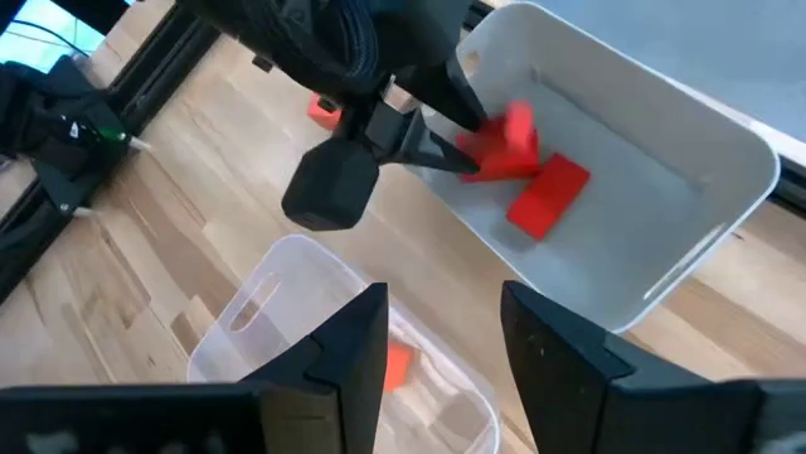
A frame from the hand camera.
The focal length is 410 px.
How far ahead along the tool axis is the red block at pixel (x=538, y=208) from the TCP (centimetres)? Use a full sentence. Along the tool axis, the red block at pixel (x=538, y=208) sits beyond the tool tip by 19.8 cm.
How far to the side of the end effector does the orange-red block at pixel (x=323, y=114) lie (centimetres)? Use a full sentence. Taken left-right from the claw, the orange-red block at pixel (x=323, y=114) is located 9.1 cm left.
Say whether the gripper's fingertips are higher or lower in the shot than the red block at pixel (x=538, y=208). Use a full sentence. The gripper's fingertips are lower in the shot.
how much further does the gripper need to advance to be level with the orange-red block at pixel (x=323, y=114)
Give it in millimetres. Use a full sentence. Moving straight along its axis, the tool tip reaches the level of the orange-red block at pixel (x=323, y=114) after 289 mm.
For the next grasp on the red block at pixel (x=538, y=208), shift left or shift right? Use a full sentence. To center on the red block at pixel (x=538, y=208), the arm must translate right.
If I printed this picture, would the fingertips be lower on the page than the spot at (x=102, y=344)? No.
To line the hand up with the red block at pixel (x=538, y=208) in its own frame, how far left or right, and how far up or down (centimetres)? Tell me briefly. Go 8.6 cm right and 3.9 cm down.
